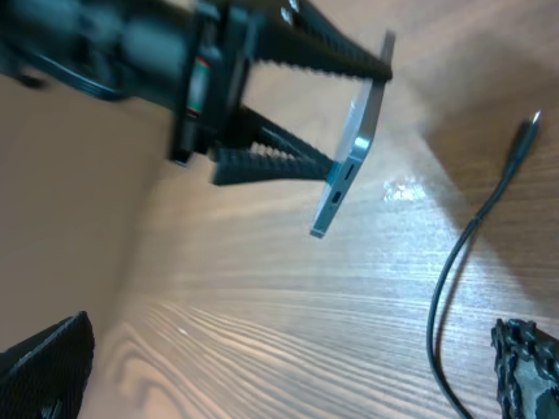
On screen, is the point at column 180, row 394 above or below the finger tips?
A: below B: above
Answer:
A
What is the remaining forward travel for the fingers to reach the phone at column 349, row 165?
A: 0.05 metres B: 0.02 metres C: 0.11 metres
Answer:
C
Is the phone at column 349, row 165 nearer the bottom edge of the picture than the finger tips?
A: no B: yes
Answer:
A
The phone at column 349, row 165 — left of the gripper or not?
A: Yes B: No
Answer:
B
